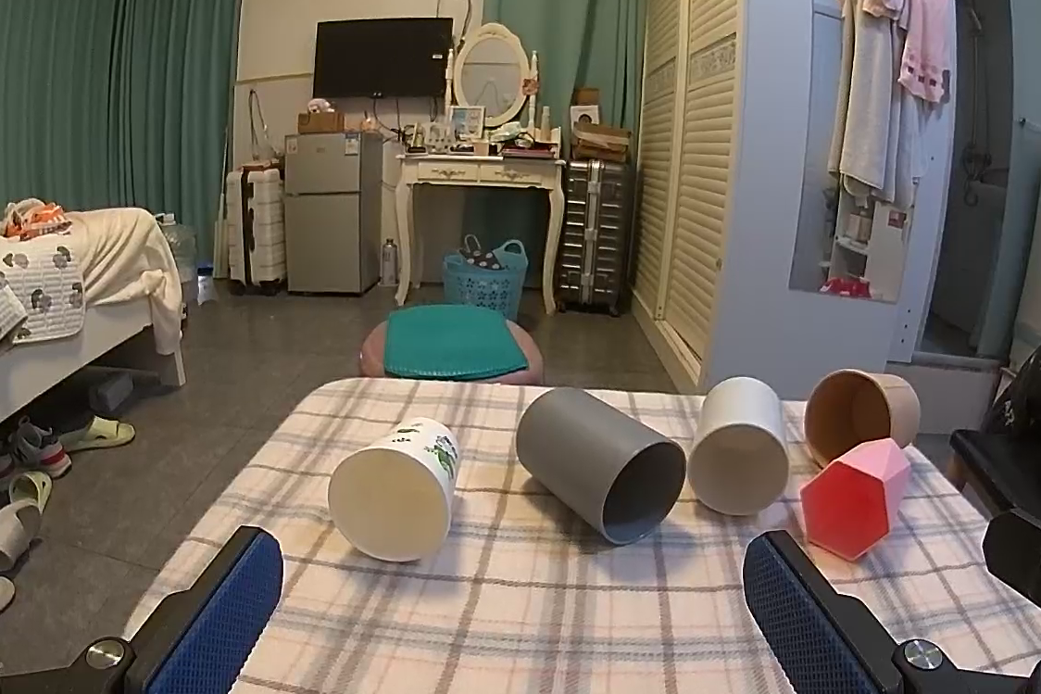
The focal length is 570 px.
Can I get the width of the grey cylindrical cup seen at (611, 467) in cm? A rough figure will do. Tell me briefly. 7 cm wide.
Before I go further, how long is the grey cylindrical cup seen at (611, 467) in cm? A rough figure will do. Tell me briefly. Approximately 12 cm.
Estimate how far the brown paper cup seen at (853, 404) lies from the grey cylindrical cup seen at (611, 467) in the physical scene. Measure in cm. A rough figure will do. Tell me briefly. Somewhere around 27 cm.
